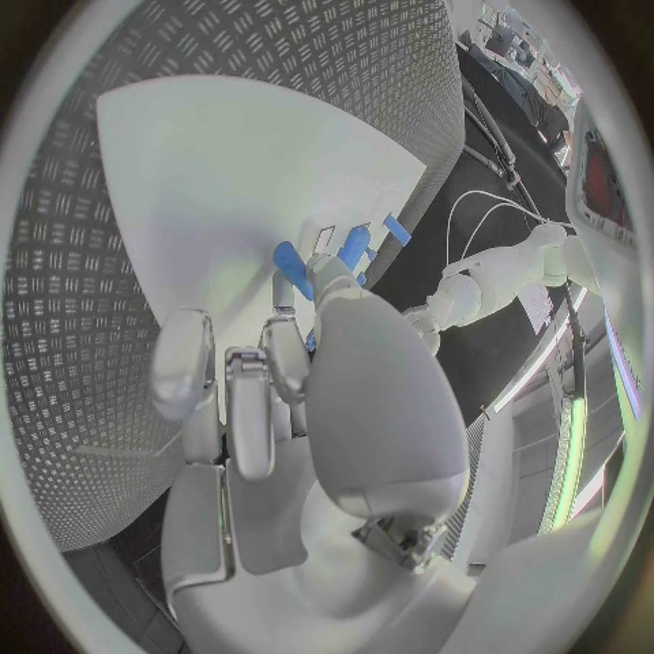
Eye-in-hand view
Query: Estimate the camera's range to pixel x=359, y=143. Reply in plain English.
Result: It's about 10.8 cm away.
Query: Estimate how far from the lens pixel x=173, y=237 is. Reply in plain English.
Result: The depth is 6.1 cm.
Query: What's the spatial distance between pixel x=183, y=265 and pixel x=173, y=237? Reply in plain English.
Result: The distance is about 1.4 cm.
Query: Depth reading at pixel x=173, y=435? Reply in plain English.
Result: About 17.5 cm from the camera.
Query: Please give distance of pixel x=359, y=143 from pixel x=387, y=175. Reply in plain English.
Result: I'd say 8.3 cm.
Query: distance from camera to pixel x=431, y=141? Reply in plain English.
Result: It's about 19.4 cm away.
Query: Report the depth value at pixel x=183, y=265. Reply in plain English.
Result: Estimated at 7.3 cm.
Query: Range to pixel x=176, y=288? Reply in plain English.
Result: 7.7 cm from the camera.
